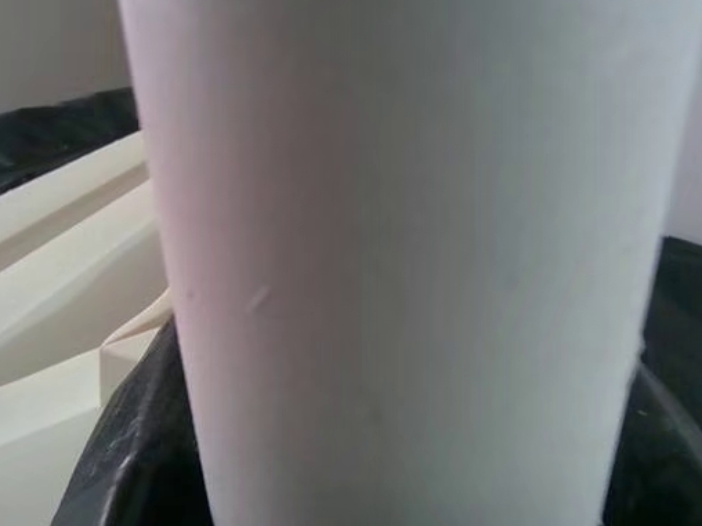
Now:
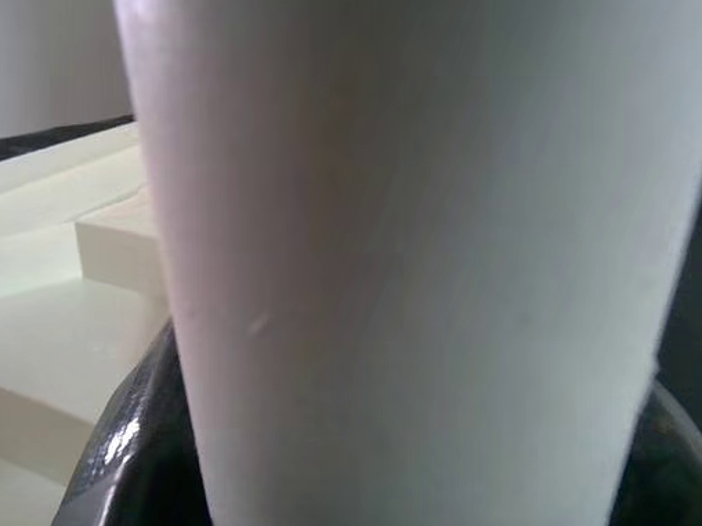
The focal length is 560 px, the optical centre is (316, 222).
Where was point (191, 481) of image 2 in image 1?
on the gripper
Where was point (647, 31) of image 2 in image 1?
out of view
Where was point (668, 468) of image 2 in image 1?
on the gripper
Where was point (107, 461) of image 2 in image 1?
on the gripper
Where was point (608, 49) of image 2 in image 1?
out of view
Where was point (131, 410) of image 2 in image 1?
on the gripper
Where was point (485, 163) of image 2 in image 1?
out of view
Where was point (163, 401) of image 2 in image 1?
on the gripper
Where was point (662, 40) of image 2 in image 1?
out of view
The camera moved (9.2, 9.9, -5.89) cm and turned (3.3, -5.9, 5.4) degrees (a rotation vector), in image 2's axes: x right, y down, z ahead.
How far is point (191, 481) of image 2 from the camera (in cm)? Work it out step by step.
Match in image 1: it moves with the camera, so can't triangulate
Depth ≈ 6.0 cm
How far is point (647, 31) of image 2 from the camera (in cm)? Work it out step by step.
Match in image 1: out of view, so can't triangulate
Depth ≈ 4.3 cm
